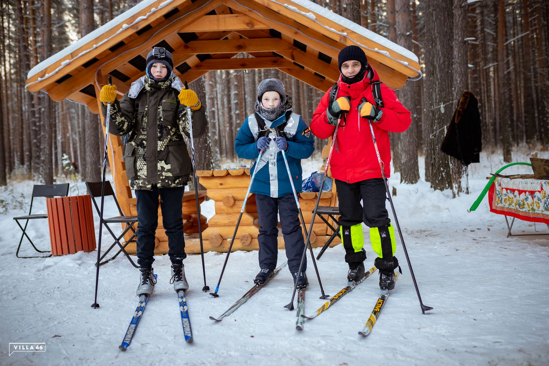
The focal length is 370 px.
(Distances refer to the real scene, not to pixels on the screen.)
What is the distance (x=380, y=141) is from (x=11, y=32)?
64.6ft

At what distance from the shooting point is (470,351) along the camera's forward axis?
2.03m

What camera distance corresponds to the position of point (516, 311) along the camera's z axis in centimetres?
257

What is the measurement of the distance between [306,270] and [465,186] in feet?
16.8

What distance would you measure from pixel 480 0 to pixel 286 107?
6623 millimetres

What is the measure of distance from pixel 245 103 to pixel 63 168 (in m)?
10.0

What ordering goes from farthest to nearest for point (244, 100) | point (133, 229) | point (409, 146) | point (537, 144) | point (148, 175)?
point (244, 100), point (537, 144), point (409, 146), point (133, 229), point (148, 175)

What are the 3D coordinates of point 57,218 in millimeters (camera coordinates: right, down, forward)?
(-2874, 466, 4910)

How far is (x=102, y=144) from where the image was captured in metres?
21.0

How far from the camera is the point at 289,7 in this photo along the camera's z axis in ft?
13.7

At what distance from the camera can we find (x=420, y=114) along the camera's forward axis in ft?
78.5

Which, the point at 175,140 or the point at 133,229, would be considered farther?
the point at 133,229

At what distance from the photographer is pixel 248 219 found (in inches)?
202

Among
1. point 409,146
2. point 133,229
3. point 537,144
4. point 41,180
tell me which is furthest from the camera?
point 537,144

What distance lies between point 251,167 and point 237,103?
18633 mm

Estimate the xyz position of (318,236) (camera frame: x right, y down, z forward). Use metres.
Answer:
(0.62, 0.75, 5.21)

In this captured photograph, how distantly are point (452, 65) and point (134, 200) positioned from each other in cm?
700

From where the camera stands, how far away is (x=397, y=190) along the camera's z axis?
9.06 metres

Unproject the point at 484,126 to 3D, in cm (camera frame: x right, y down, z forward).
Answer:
(1085, -294, 1923)

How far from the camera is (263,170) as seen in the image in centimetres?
350

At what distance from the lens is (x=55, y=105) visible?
20281 mm

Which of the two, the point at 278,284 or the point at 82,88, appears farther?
the point at 82,88

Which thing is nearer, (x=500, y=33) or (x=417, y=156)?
(x=417, y=156)
